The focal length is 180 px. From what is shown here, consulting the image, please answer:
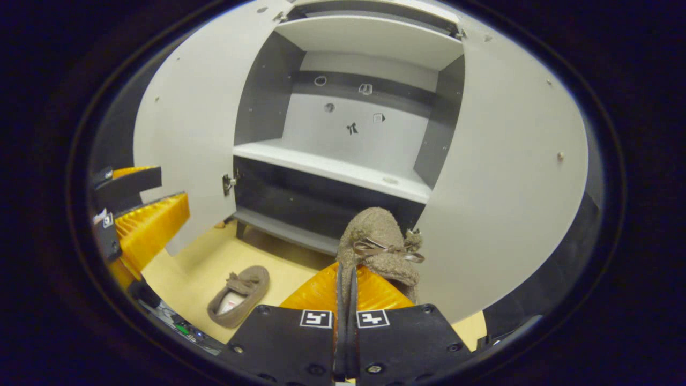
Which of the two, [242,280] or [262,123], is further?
[262,123]

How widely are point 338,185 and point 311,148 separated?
19.0 cm

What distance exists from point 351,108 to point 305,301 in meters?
0.615

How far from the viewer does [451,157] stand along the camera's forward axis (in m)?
0.248

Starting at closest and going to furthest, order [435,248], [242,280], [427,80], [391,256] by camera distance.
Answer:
[391,256] < [435,248] < [242,280] < [427,80]

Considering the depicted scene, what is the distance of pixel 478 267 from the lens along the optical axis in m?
0.134

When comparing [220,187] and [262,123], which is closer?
[220,187]

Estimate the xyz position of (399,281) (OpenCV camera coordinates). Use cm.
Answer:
(4.5, 7.7, 12.0)

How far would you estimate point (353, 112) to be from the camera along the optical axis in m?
0.532

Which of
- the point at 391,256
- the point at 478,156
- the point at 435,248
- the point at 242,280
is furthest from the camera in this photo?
the point at 242,280

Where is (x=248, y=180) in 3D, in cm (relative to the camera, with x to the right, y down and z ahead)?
(-28.2, -5.6, 44.9)

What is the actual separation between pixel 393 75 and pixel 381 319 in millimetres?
698

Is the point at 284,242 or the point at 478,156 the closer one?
the point at 478,156

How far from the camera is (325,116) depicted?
1.814 feet

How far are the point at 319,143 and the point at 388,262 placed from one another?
22.12 inches

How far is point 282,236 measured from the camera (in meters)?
0.388

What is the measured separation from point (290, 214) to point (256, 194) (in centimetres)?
15.6

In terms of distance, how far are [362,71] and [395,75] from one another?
0.398ft

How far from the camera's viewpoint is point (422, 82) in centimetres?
43.6

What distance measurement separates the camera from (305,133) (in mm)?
588

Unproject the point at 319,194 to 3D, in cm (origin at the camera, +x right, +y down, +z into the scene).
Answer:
(-9.2, -1.2, 62.9)

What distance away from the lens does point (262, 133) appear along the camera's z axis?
0.461m

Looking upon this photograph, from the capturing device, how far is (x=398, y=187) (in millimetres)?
319
